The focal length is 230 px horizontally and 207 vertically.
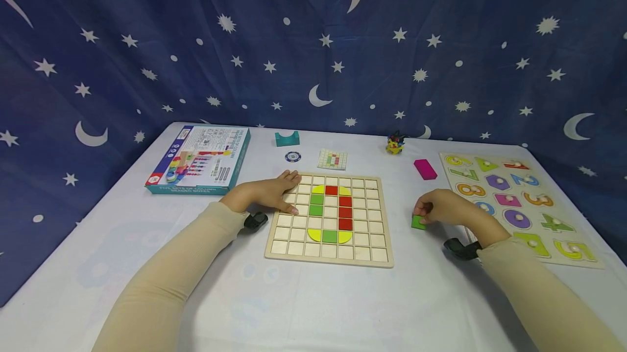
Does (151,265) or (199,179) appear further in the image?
(199,179)

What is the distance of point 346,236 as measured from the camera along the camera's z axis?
1.414ft

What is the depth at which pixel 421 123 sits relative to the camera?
0.642 meters

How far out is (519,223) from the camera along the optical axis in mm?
467

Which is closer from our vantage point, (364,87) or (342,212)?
(342,212)

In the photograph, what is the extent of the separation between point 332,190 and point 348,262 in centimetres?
17.0

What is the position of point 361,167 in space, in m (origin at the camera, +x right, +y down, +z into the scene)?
(0.117, -0.023, 0.566)

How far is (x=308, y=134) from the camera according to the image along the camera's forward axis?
0.654 m

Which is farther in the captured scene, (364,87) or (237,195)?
(364,87)

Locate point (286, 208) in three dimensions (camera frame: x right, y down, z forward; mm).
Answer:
(-53, 70, 454)

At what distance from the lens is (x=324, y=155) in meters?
0.591

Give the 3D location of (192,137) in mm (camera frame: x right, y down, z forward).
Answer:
(-296, -105, 572)

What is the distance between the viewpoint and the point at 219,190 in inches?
18.62

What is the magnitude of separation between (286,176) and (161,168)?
0.264m

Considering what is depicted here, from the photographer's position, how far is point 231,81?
1.804ft

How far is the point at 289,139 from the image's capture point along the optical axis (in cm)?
60.3

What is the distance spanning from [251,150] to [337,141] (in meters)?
0.229

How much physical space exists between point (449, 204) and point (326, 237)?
21.9cm

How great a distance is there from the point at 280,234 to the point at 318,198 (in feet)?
0.381

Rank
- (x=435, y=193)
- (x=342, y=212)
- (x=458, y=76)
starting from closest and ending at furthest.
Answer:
(x=435, y=193) < (x=342, y=212) < (x=458, y=76)

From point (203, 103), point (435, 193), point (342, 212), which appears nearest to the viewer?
point (435, 193)

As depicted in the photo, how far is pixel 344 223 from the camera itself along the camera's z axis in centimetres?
45.3

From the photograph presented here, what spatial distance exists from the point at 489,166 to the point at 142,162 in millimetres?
844
